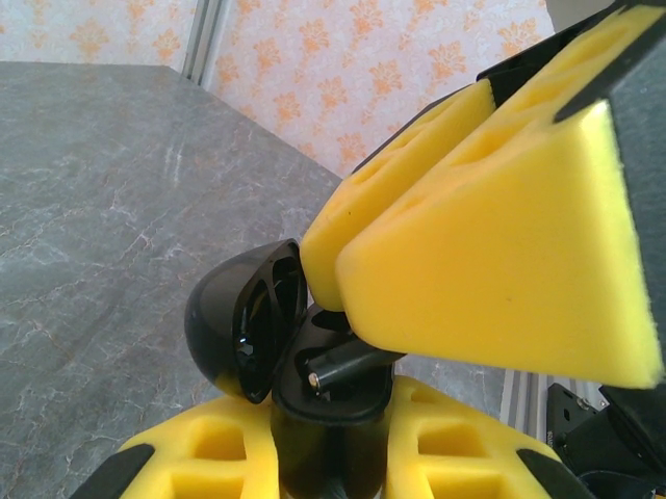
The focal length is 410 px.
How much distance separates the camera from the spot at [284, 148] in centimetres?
Along the camera's viewing axis, the spot at [284, 148] is 66.6 centimetres out.
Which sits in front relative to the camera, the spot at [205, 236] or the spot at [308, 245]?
Depth-wise, of the spot at [205, 236] and the spot at [308, 245], the nearer is the spot at [308, 245].
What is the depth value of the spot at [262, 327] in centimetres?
From the viewpoint of this photo, the spot at [262, 327] is 7.4 centimetres away.
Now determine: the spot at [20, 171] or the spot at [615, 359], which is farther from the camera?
Of the spot at [20, 171] and the spot at [615, 359], the one sitting further away is the spot at [20, 171].
